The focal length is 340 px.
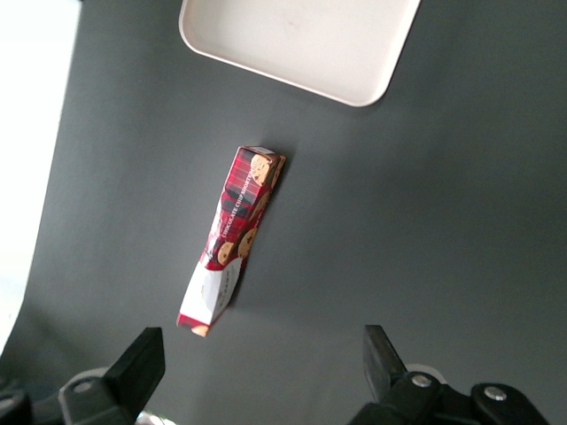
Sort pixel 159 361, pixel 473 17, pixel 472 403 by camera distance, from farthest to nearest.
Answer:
pixel 473 17 > pixel 159 361 > pixel 472 403

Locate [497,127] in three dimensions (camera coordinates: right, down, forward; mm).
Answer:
(262, -111, 424)

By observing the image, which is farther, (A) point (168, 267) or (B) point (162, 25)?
(A) point (168, 267)

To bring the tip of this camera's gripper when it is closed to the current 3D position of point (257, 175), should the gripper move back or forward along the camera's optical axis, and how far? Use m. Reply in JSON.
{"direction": "forward", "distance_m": 0.231}

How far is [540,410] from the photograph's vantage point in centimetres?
49.3

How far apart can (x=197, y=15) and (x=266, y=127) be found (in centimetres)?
16.5

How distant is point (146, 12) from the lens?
0.441 metres

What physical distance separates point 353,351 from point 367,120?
1.088ft

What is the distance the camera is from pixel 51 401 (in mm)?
104

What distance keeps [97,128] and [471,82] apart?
0.498 metres

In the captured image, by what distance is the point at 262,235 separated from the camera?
0.488 metres

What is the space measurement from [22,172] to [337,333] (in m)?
0.524

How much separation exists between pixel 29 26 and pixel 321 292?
53.9cm

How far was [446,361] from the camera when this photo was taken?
497mm

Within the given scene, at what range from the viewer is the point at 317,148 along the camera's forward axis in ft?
1.488

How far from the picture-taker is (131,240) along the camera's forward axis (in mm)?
510

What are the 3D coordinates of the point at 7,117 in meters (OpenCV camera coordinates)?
(-0.399, -0.143, 0.490)

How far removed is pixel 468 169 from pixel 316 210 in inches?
7.91

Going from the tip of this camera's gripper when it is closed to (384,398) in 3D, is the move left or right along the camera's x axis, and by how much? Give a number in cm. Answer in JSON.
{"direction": "right", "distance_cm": 4.0}

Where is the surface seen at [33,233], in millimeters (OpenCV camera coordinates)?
(-389, 25, 525)

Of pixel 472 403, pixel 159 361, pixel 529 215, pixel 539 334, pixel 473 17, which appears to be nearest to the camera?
pixel 472 403

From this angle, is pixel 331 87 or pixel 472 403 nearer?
pixel 472 403

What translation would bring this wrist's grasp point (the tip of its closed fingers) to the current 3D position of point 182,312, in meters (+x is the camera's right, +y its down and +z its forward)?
(-0.125, 0.073, 0.286)

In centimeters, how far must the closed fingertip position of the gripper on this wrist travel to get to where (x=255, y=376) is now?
42.4

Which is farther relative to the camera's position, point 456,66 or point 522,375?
point 522,375

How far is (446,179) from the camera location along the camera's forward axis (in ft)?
1.454

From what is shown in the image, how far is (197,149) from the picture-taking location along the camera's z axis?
471 millimetres
